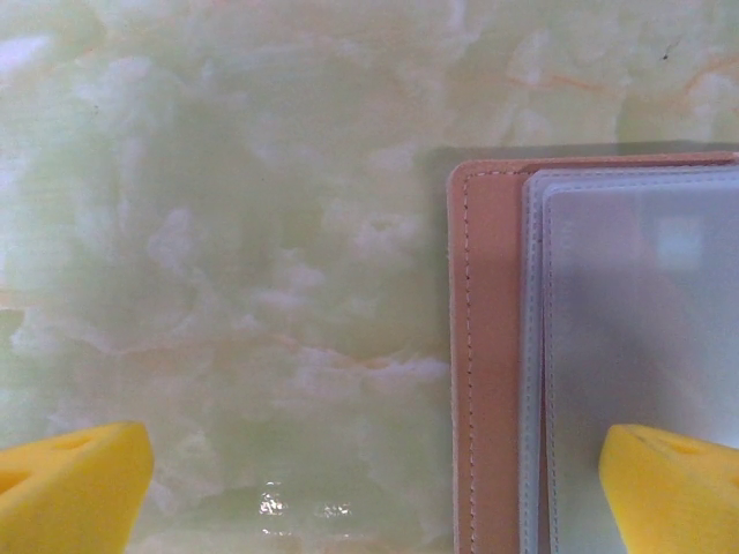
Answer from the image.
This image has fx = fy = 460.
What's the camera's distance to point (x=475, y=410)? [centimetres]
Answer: Point (x=475, y=410) sits about 10 centimetres away.
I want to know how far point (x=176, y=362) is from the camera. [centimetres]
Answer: Estimated at 11 centimetres.
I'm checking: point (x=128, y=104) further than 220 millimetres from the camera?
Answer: No
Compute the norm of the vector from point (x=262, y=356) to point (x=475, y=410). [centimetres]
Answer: Estimated: 5 centimetres.
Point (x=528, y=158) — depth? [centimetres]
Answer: 10 centimetres.
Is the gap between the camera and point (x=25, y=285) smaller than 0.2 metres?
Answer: Yes
